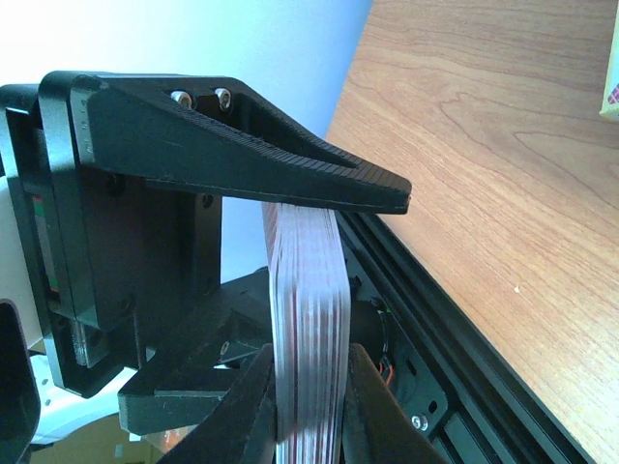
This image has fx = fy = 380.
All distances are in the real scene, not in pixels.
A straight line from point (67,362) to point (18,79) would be 17.0 inches long.
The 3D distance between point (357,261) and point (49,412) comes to 11.8 inches.
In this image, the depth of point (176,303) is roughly 5.8 inches.
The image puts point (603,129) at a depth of 7.9 inches.
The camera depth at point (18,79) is 16.3 inches.
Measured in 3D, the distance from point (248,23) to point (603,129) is 15.7 inches.
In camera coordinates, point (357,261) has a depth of 15.7 inches.
